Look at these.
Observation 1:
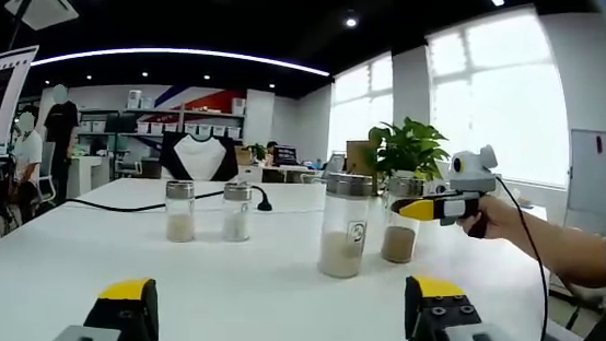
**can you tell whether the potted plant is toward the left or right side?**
right

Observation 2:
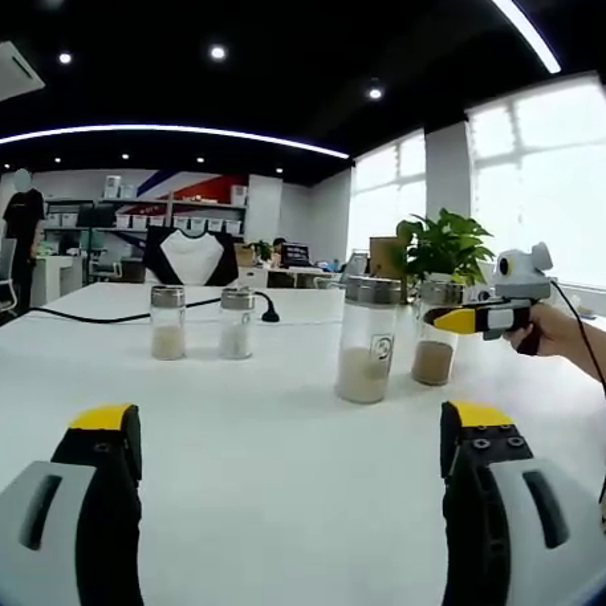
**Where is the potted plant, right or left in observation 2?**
right

